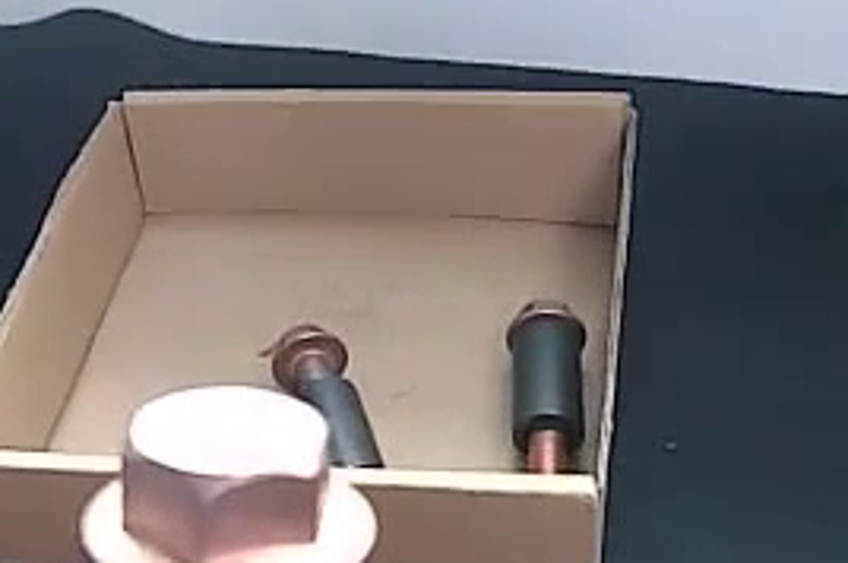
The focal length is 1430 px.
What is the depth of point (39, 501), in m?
0.345
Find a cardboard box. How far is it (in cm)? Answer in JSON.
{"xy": [219, 219], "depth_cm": 46.9}
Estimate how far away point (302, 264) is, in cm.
44.8
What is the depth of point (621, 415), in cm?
39.1
